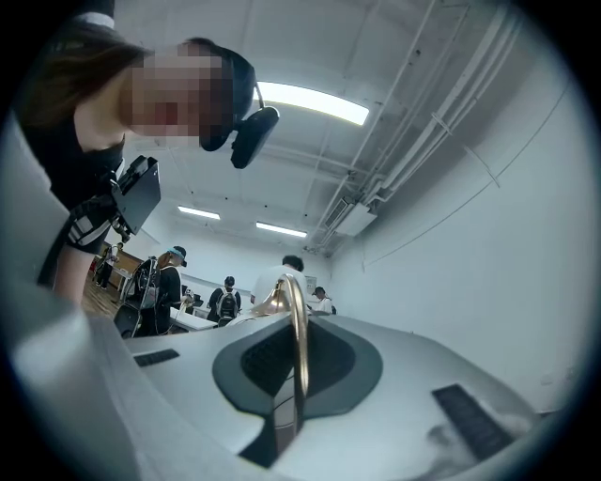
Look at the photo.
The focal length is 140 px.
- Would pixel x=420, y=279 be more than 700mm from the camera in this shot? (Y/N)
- Y
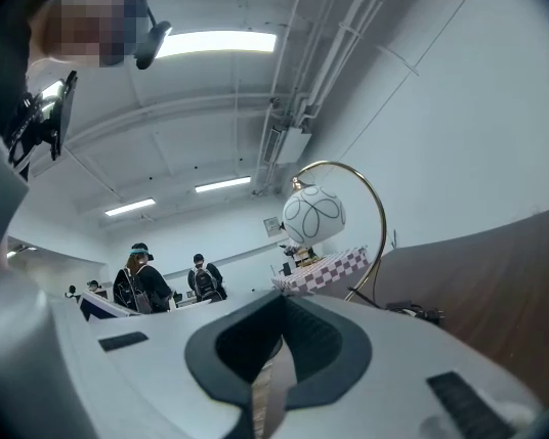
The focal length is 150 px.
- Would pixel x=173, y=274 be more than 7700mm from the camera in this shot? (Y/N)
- N
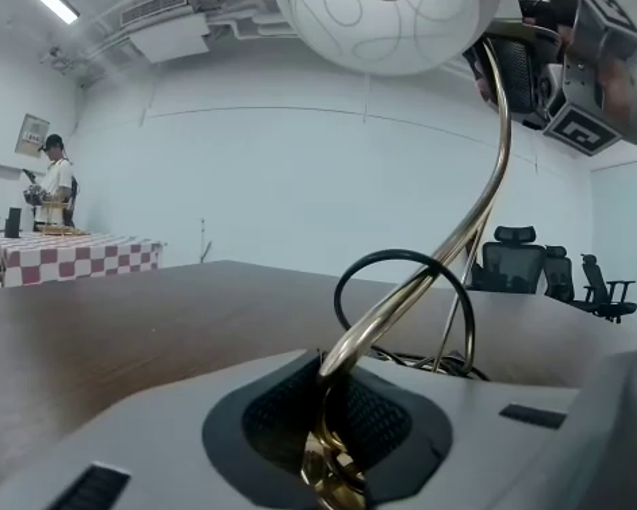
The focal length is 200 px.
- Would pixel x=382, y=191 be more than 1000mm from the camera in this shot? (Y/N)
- Y
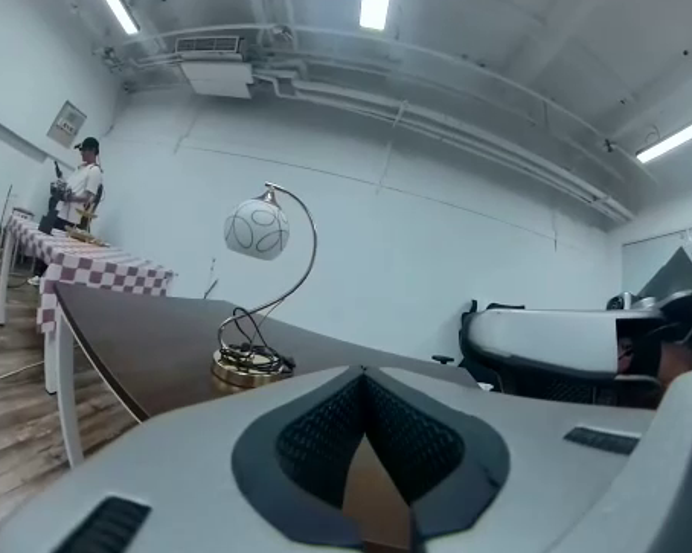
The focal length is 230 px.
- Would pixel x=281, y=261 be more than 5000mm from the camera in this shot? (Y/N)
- N
